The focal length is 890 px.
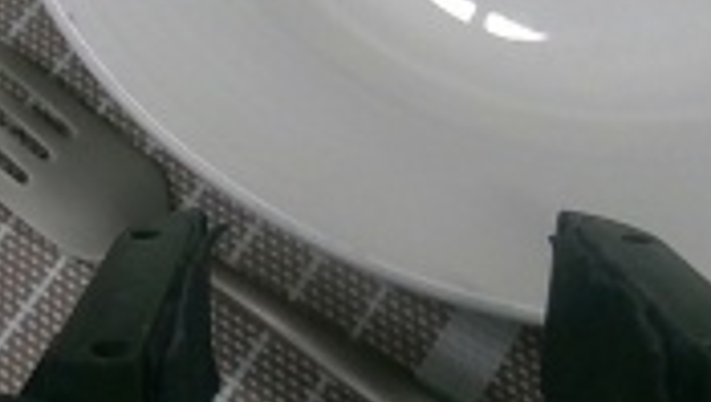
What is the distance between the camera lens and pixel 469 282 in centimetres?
12.0

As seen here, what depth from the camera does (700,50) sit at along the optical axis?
0.547 feet

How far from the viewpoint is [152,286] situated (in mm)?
85

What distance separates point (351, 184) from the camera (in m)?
0.127

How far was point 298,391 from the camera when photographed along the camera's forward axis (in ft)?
0.481

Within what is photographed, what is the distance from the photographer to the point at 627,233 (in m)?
0.095

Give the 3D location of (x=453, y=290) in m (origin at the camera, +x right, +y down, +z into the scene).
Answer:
(0.013, 0.012, 0.119)

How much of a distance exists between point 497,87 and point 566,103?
0.013m

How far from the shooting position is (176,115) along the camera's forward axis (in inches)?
5.01

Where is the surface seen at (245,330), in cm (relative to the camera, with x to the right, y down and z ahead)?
(-1.9, 2.2, 15.0)

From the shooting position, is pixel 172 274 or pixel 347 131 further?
pixel 347 131

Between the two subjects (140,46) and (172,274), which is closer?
(172,274)

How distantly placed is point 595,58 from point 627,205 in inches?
1.72

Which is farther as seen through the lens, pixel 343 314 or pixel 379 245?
pixel 343 314

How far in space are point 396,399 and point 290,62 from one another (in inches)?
2.25

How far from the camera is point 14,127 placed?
164mm

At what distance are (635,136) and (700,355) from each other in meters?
0.081

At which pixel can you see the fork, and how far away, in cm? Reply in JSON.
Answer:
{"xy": [62, 172], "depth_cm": 16.0}
